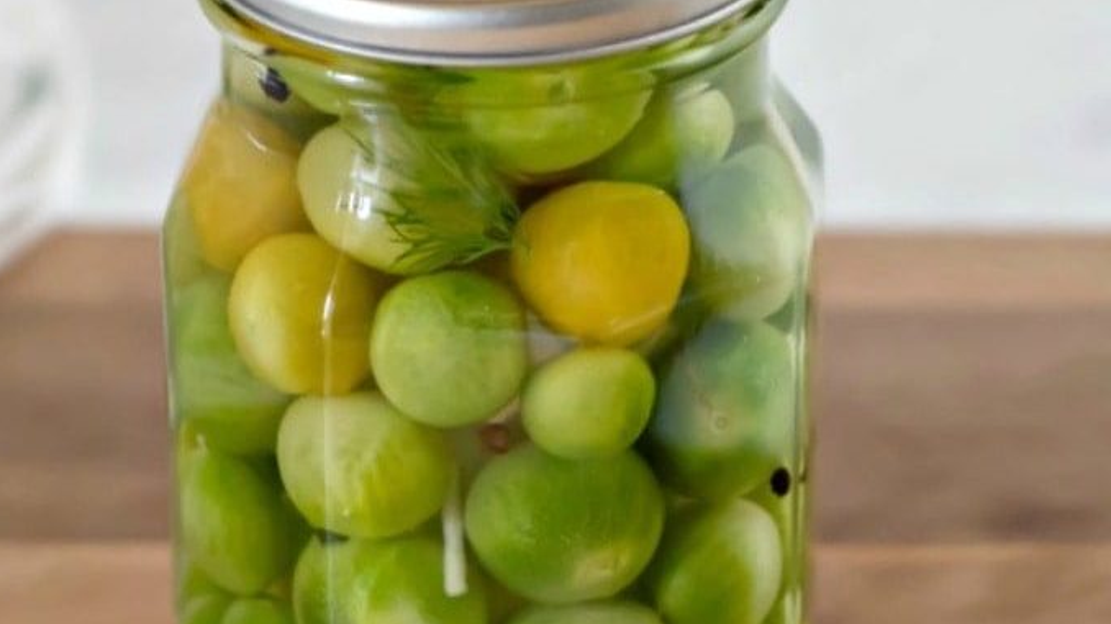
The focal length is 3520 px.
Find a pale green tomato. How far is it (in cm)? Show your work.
Pixel: (403, 194)
Endpoints: (299, 166), (512, 223)
Size in pixels = sqrt((512 - 299)**2 + (223 - 166)**2) = 220 px
Real size ~ 2.9 cm
Distance = focal length * real size / size in pixels = 3520 * 2.9 / 220 = 46.4 cm
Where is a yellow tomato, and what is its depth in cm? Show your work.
Pixel: (603, 259)
Endpoints: (513, 266), (687, 254)
Size in pixels = sqrt((687 - 513)**2 + (266 - 254)**2) = 174 px
Real size ~ 2.2 cm
Distance = focal length * real size / size in pixels = 3520 * 2.2 / 174 = 44.5 cm
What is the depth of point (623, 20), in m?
0.442
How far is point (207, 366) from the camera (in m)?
0.485
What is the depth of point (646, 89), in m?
0.455
